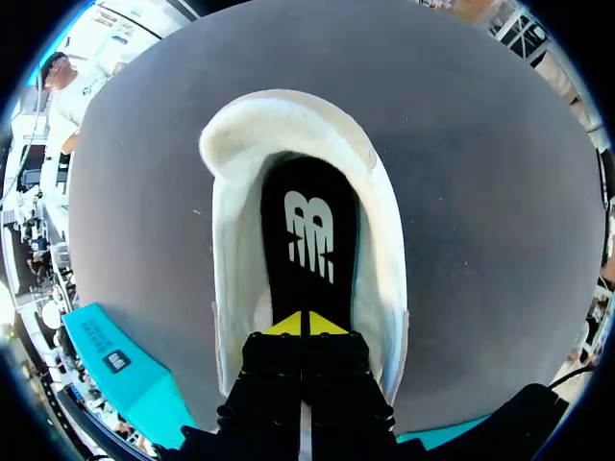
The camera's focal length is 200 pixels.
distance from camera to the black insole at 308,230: 12 centimetres
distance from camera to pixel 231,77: 16 centimetres
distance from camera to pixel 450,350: 15 centimetres
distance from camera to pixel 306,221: 12 centimetres
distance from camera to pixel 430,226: 14 centimetres
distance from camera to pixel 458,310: 15 centimetres
